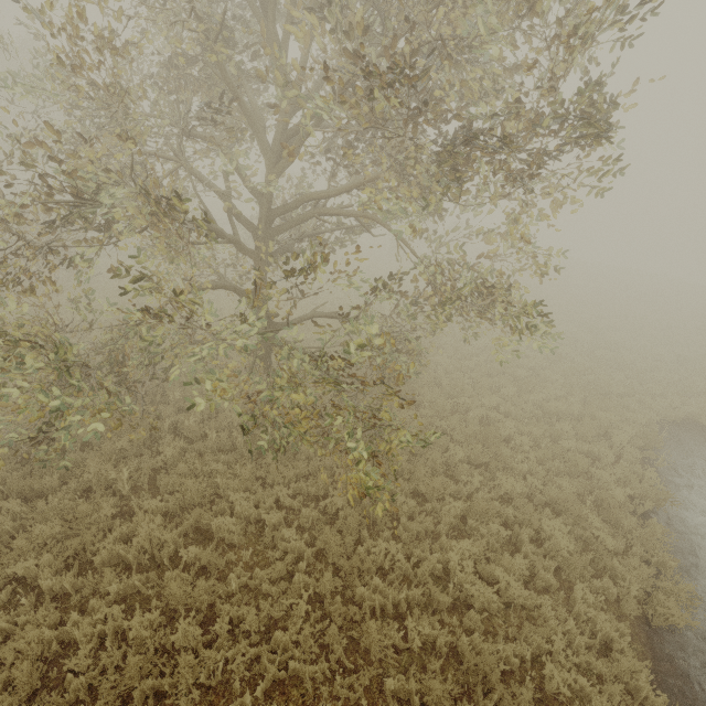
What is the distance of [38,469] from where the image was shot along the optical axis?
23.7 ft

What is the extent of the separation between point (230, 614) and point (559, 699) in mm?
5115

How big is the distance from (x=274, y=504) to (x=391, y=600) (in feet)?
9.33

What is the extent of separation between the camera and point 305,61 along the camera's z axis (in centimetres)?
679

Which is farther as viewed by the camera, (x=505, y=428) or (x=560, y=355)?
(x=560, y=355)

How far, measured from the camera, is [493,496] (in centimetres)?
857

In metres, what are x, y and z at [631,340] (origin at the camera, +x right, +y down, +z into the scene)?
(15.24, -0.69, 19.31)

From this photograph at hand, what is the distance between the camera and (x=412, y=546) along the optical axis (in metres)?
6.93

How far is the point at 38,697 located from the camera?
457 centimetres

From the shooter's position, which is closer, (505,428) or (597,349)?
(505,428)

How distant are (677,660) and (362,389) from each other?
7.06m

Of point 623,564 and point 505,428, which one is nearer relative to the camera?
point 623,564

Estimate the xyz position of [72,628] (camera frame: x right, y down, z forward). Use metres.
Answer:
(-4.03, 3.95, 5.06)

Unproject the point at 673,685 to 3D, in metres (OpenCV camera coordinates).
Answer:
(5.13, 5.33, 5.65)

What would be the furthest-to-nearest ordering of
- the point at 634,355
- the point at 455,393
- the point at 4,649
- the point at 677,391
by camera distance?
the point at 634,355 → the point at 677,391 → the point at 455,393 → the point at 4,649

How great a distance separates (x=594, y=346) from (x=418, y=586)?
52.8 feet

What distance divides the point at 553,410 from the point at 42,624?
1304 cm

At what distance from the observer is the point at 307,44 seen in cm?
531

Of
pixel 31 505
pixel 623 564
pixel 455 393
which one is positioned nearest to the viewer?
pixel 31 505

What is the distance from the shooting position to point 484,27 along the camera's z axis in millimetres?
3758

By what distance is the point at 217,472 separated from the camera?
7852 millimetres

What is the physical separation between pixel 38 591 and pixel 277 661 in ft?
13.4
